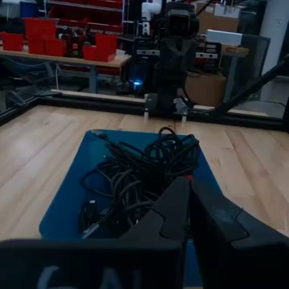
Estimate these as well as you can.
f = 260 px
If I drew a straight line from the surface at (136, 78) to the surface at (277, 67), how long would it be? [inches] 119.4 in
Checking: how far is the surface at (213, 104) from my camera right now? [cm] 232.0 cm
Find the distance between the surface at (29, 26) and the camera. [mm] 2229 mm
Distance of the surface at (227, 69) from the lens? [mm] 2301 mm
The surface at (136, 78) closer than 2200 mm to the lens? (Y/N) N
